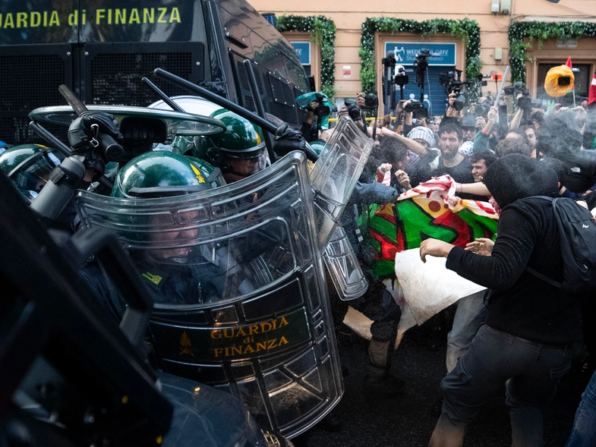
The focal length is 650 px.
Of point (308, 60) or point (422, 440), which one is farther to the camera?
point (308, 60)

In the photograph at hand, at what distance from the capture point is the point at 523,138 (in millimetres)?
6228

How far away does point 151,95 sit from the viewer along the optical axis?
4.89 m

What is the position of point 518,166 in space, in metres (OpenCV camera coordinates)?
(1.09, -0.28, 3.14)

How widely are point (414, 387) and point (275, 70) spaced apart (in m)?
3.83

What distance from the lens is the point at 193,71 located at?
4731 millimetres

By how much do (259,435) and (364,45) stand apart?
1596cm

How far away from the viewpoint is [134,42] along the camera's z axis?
4.86 meters

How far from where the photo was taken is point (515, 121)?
8.59 m

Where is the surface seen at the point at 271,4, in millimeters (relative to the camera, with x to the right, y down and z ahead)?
(-641, -5508, 16580)

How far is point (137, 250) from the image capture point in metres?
2.13

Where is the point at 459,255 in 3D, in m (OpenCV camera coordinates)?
(0.78, 0.15, 3.06)

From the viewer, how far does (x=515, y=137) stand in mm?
5950

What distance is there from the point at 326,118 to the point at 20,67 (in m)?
4.76

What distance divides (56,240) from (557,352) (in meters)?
2.62

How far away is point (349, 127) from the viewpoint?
3.04 metres

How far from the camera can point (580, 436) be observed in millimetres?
3217

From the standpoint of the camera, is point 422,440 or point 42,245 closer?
point 42,245

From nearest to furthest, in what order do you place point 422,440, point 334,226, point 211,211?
1. point 211,211
2. point 334,226
3. point 422,440

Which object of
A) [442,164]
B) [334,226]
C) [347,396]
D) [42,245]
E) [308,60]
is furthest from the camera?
[308,60]

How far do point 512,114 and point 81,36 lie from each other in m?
8.37

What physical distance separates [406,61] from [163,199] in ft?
52.2

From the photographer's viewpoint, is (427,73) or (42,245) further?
(427,73)
